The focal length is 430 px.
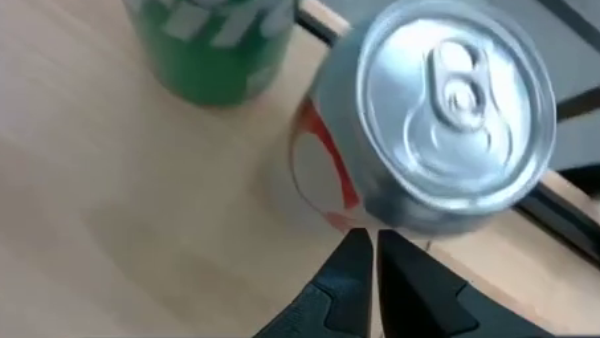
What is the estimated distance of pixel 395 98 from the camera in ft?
0.326

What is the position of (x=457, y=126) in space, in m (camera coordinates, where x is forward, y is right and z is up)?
(0.098, 0.037, 0.010)

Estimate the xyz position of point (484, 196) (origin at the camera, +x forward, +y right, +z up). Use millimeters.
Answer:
(99, 44, -7)

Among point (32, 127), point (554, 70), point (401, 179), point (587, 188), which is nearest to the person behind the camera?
point (401, 179)

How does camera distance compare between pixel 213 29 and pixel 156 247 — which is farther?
pixel 156 247

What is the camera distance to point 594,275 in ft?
0.935

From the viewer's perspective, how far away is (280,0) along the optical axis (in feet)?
0.423

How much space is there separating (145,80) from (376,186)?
147mm

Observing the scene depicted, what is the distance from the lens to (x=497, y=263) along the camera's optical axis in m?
0.275

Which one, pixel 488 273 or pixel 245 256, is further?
pixel 488 273

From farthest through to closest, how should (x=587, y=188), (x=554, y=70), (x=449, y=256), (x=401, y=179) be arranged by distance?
(x=554, y=70)
(x=587, y=188)
(x=449, y=256)
(x=401, y=179)

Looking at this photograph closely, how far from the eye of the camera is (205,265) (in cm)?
20.1

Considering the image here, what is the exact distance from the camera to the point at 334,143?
0.365ft

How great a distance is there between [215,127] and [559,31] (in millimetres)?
1499

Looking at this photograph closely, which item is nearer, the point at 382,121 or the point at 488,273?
the point at 382,121

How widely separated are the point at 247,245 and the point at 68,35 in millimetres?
126

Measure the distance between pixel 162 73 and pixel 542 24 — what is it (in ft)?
4.852

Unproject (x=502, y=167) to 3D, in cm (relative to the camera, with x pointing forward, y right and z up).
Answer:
(10.1, 5.0, 0.0)

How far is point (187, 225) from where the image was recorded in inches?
7.96

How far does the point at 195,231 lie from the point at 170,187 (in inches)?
0.91

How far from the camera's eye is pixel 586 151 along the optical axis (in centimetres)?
126.8

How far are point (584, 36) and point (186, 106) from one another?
1574mm

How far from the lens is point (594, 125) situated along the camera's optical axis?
4.236 feet
